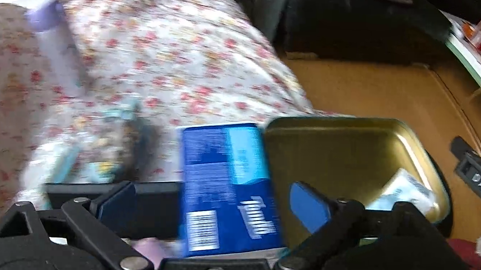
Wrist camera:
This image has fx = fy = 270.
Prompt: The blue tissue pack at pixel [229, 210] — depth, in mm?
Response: The depth is 248 millimeters.

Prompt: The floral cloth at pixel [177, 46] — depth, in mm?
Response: The depth is 529 millimeters.

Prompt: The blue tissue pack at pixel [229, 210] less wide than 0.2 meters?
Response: Yes

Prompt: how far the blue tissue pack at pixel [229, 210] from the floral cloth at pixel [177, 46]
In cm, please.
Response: Estimated: 38.0 centimeters.

